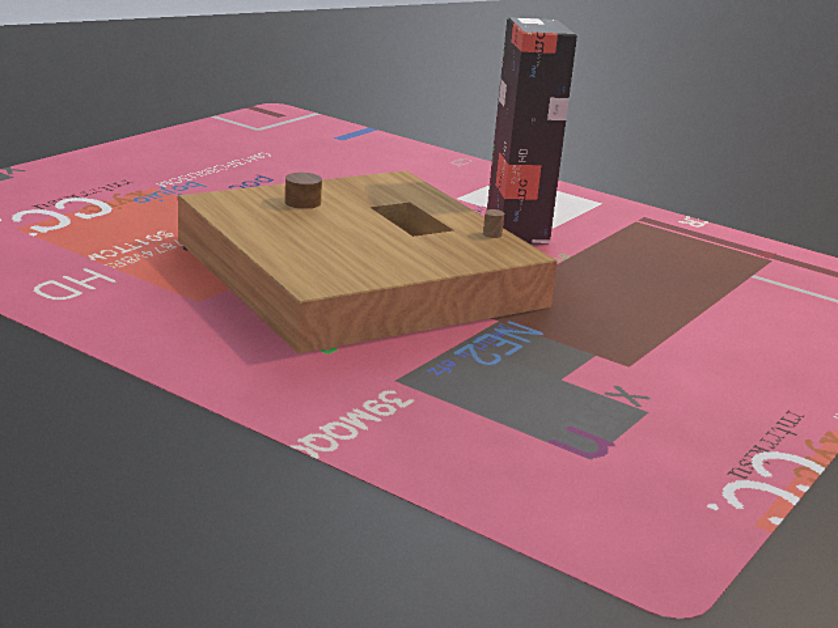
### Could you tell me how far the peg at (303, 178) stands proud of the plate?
0.5 inches.

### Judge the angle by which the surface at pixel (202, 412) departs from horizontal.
2 deg.

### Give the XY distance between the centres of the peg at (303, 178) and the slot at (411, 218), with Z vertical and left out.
2.0 inches.

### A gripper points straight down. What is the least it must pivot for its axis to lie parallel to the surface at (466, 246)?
90 deg.

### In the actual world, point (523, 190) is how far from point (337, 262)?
4.9 inches.

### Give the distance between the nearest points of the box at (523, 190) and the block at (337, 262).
0.8 inches.

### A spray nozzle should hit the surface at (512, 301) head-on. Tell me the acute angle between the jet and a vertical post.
90 deg.

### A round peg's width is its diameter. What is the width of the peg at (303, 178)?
0.7 inches.

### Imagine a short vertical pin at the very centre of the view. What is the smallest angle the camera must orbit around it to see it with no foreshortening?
24 deg.

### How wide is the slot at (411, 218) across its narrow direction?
0.8 inches.

